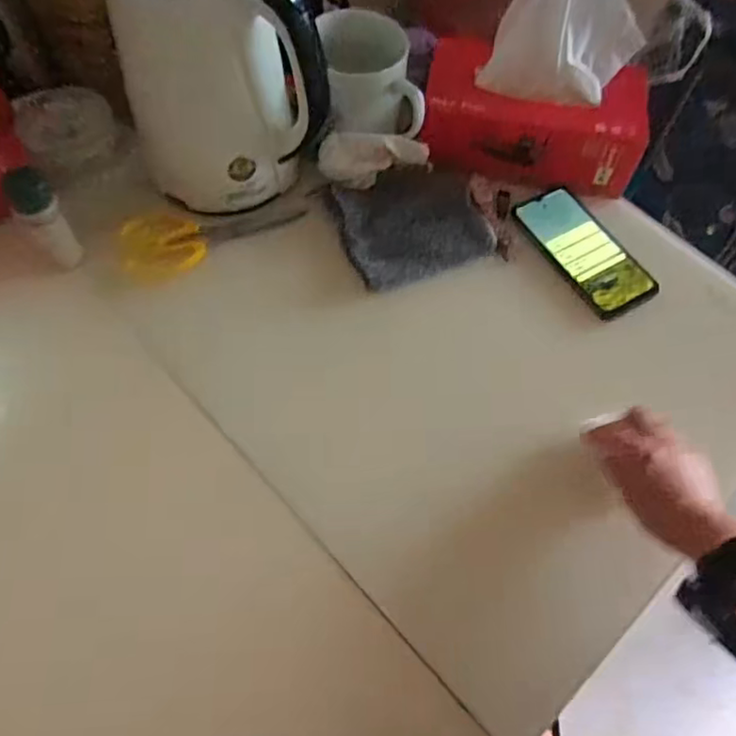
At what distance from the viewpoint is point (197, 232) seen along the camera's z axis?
25.83 inches

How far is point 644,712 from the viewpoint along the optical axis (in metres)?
1.043

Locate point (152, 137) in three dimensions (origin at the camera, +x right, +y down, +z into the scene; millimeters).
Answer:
(-209, -224, 632)

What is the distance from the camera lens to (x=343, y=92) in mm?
641

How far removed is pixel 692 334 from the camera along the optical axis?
0.629 metres

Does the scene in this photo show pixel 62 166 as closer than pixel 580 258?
Yes

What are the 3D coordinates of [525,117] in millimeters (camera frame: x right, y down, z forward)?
(165, -262, 664)

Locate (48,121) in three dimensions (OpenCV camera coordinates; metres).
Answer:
(-0.280, -0.216, 0.574)

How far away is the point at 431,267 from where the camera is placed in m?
0.637

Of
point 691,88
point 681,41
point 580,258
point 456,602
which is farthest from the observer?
point 691,88

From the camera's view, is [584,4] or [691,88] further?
[691,88]

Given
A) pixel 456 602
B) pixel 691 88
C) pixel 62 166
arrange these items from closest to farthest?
pixel 456 602, pixel 62 166, pixel 691 88

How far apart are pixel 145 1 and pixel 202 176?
0.165 meters

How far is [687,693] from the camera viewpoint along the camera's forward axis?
1004mm

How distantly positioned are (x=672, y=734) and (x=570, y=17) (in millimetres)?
1056

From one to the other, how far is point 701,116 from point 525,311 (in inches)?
22.64

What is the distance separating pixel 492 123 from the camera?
67.4 cm

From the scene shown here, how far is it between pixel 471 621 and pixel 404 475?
5.01 inches

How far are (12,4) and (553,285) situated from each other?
56.9 centimetres

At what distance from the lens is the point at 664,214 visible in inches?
41.78

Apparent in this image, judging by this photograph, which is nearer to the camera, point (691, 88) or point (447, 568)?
point (447, 568)

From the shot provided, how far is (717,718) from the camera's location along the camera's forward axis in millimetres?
964

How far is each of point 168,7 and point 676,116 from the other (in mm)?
780
